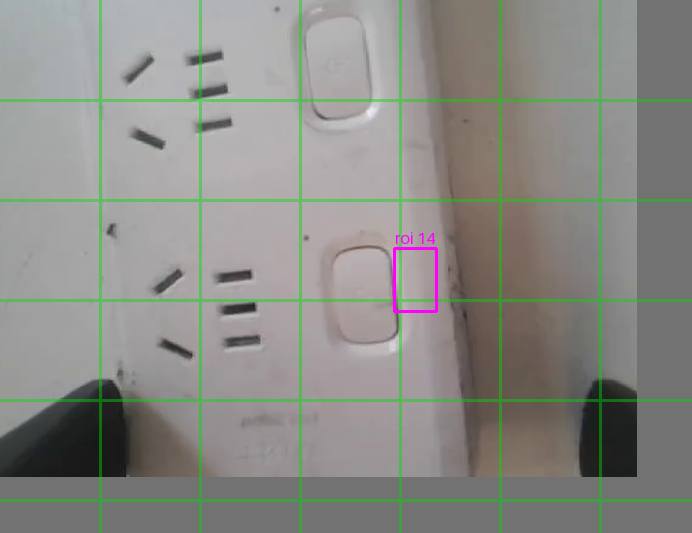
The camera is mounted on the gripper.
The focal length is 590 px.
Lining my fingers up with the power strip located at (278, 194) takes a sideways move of 14 millimetres to the left.
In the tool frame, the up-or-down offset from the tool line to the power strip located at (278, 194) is 46 millimetres up.
